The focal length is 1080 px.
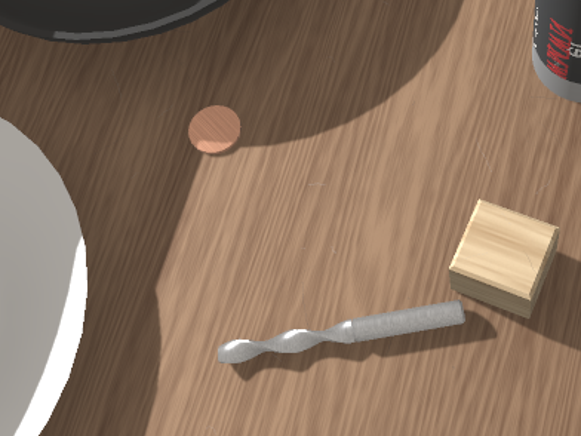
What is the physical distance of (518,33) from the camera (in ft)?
1.437

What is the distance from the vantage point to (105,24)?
458mm

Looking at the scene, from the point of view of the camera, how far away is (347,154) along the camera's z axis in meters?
0.430

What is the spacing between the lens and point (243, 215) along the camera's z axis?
1.404 feet

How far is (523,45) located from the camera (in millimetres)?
435
